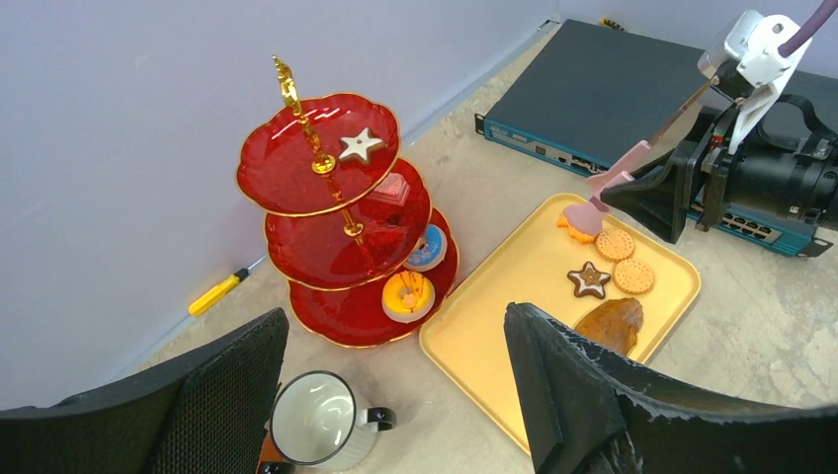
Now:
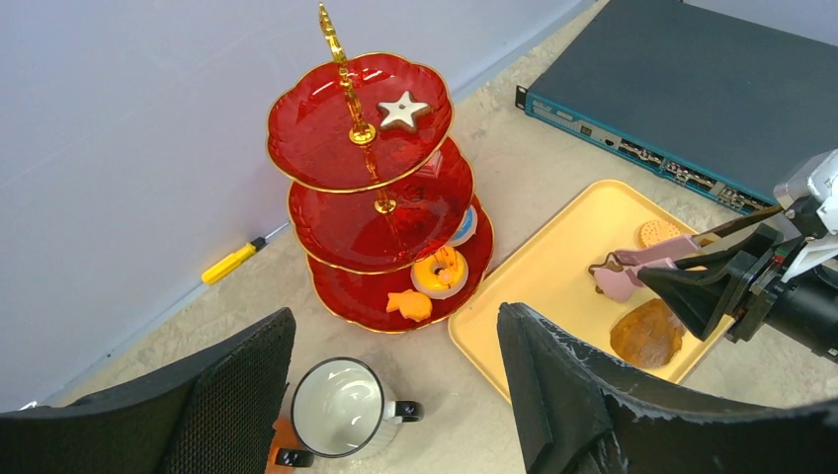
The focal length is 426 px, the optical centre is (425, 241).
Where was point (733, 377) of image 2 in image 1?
[686, 367]
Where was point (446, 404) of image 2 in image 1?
[420, 412]
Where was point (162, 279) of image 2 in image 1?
[150, 313]
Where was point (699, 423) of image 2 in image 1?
on the gripper
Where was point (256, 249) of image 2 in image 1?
[239, 280]
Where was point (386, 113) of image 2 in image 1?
[346, 146]
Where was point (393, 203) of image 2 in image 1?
[361, 226]
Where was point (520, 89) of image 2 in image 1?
[478, 116]
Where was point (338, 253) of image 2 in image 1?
[314, 274]
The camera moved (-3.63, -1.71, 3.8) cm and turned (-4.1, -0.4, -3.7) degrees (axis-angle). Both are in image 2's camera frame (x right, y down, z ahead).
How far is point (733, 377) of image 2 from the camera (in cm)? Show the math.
Same point in image 1: (686, 367)
Lens distortion: small
Without the rotation = (686, 367) rotated by (4.1, 0.4, 3.7) degrees = (677, 351)
Parallax in x = 677 − 733 = -56 px
Pixels from centre = 677 − 425 = 252 px
Depth = (focal length × move right − pixels from centre × move ahead) / parallax = (426 × (-3.63) − 252 × 3.8) / (-56) = (-1546.38 − 957.6) / (-56) = -2503.98 / (-56) = 44.7 cm
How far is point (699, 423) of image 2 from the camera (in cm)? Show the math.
Same point in image 1: it moves with the camera, so can't triangulate
Depth ≈ 4.5 cm
